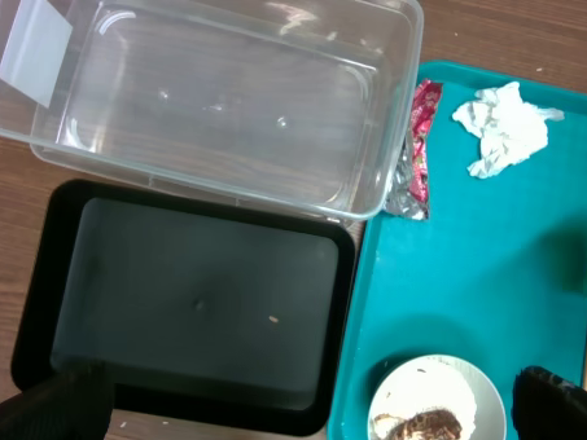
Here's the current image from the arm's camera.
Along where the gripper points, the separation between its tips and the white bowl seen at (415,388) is 217 mm.
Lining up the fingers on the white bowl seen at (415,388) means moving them 94 mm right and 229 mm down.
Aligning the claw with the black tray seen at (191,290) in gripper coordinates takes 116 mm left and 150 mm down.
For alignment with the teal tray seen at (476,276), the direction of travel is right.
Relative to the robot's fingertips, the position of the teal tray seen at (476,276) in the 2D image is higher.
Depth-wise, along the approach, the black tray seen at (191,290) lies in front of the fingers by 262 mm.
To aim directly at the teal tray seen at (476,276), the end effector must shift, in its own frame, down.
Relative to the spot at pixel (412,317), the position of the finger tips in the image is lower.
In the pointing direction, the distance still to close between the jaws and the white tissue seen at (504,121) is 339 mm.
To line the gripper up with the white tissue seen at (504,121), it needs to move 182 mm right.
